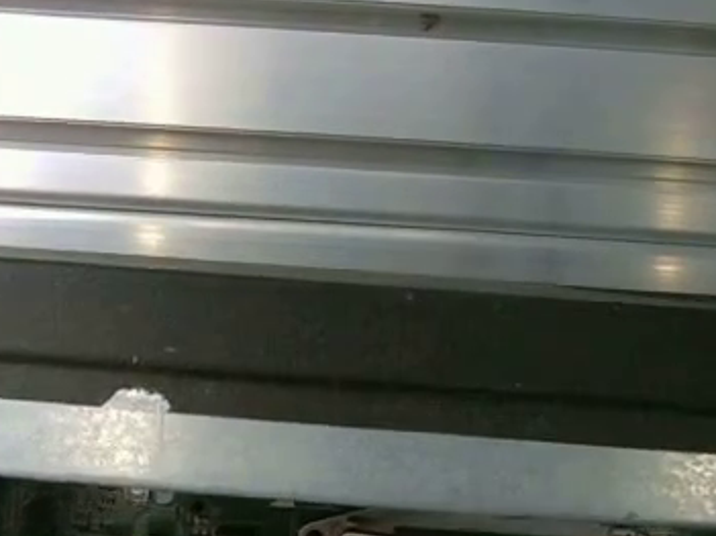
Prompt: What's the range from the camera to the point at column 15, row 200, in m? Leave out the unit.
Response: 0.243

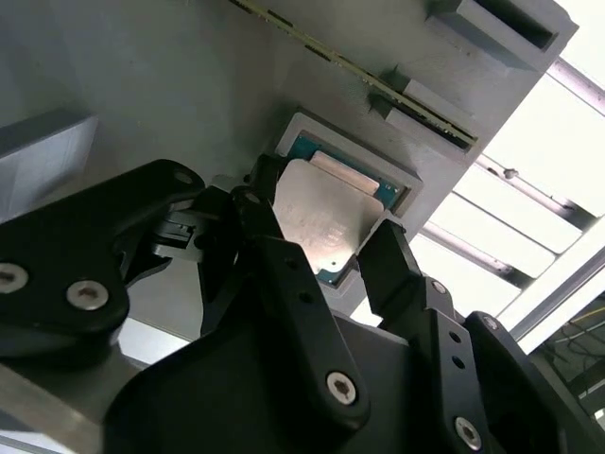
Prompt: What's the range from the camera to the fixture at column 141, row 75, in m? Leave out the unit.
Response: 0.139

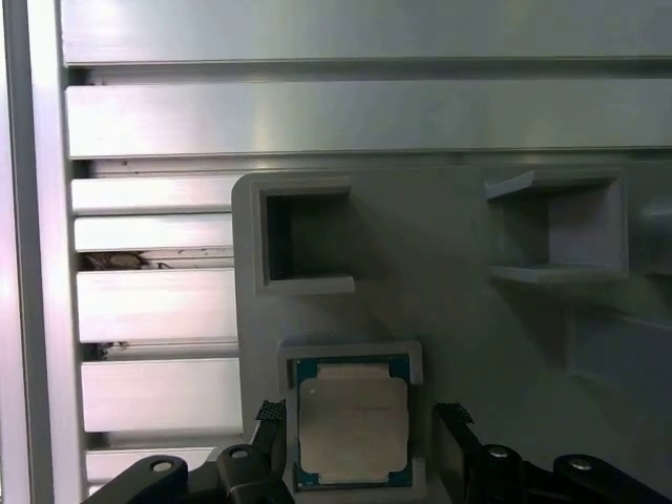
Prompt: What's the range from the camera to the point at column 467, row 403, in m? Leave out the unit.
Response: 0.179

